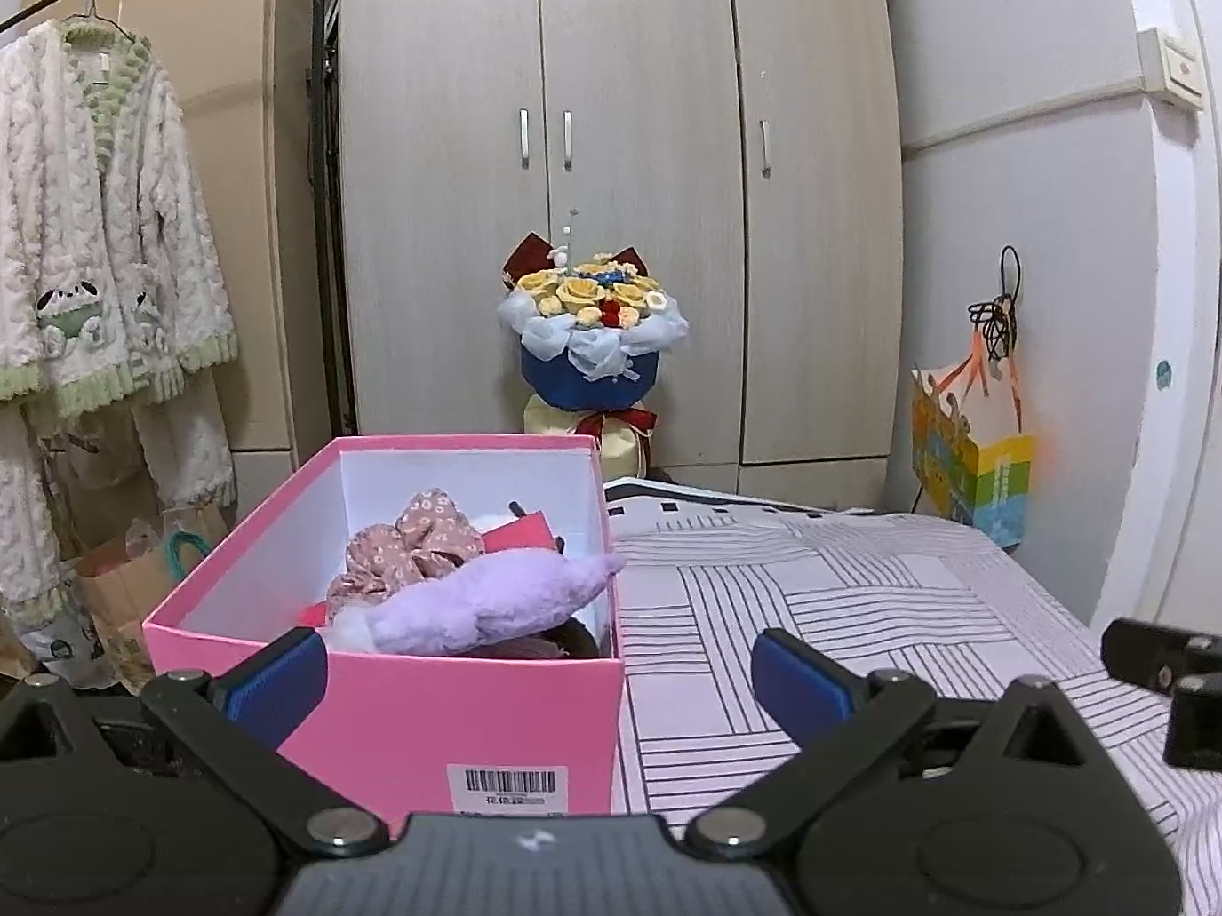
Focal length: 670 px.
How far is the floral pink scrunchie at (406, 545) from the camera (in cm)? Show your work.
Physical size ≈ 9.9 cm
Opposite edges: (326, 596), (465, 515)
Size in pixels = √((465 - 326)² + (596 - 515)²) = 161 px
Depth = focal length × physical size / size in pixels = 670 × 9.9 / 161 = 41.2 cm
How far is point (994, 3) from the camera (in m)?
0.653
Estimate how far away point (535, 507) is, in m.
0.513
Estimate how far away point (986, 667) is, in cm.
36.6
